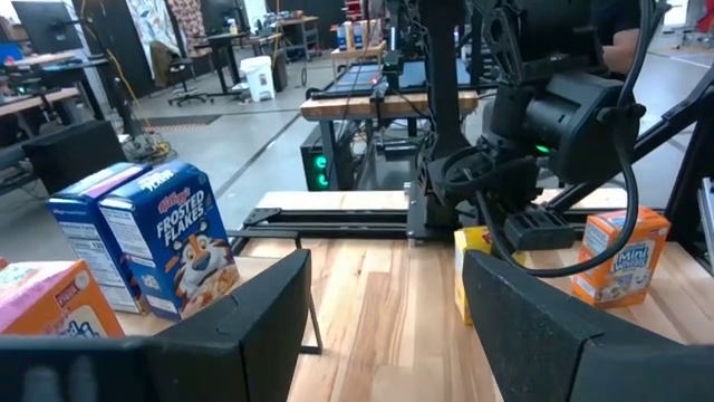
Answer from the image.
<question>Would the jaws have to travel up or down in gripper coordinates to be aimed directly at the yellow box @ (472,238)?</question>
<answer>down</answer>
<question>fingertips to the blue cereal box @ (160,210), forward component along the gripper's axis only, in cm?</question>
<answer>16.0 centimeters</answer>
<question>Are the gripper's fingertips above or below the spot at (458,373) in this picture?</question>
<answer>above</answer>
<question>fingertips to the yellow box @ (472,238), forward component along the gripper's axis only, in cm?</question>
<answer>29.5 centimeters</answer>
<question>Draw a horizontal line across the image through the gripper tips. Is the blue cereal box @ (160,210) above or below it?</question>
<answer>above</answer>
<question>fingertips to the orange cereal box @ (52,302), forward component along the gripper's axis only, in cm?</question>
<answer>6.0 centimeters</answer>
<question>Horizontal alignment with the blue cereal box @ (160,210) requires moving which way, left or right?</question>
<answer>left</answer>
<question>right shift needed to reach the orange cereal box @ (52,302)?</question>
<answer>no</answer>
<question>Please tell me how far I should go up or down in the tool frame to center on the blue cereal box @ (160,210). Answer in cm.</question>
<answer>down: 4.3 centimeters</answer>
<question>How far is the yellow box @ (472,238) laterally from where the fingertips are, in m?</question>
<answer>right: 0.124 meters</answer>
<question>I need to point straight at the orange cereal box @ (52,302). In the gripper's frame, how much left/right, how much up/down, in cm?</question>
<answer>left: 17.0 centimeters, down: 5.6 centimeters</answer>
